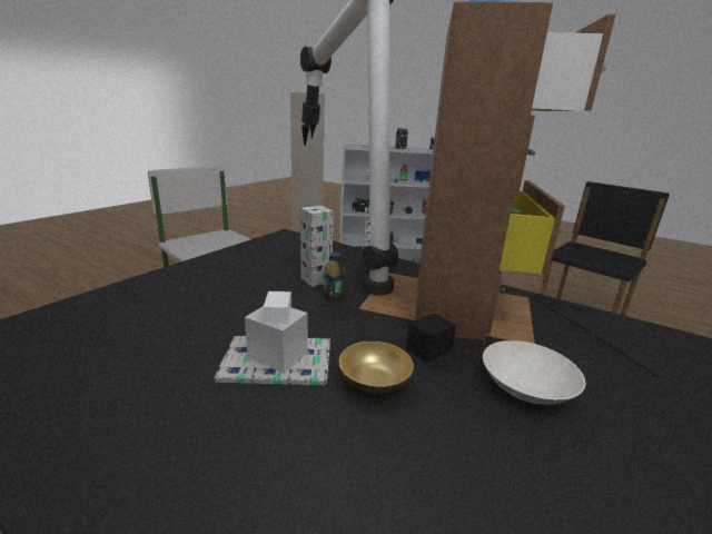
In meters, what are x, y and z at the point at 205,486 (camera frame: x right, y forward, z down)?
(-0.207, 0.537, 0.302)

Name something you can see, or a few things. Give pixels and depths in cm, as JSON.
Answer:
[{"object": "bowl", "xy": [533, 372], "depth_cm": 80.6}, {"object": "box", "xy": [277, 307], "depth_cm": 72.7}]

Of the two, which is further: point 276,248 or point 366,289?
point 276,248

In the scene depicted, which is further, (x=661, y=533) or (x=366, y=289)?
(x=366, y=289)

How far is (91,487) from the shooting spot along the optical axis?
1.731 ft

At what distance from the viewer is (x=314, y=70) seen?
1227 mm

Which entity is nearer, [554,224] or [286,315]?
[286,315]

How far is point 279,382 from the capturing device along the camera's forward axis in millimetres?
740

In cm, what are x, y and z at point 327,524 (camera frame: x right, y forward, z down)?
(-3.6, 49.7, 32.8)

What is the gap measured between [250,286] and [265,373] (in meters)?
0.425

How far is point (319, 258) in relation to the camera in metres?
1.123

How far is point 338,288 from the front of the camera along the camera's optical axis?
3.465 ft

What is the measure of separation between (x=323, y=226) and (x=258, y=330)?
42.8 cm

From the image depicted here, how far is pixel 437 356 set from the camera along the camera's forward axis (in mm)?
842

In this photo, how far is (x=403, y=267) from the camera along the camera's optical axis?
132.1 centimetres

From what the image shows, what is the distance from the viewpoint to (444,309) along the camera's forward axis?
2.976 ft

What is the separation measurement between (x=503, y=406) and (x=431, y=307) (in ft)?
0.889

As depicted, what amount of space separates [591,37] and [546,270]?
44.2cm
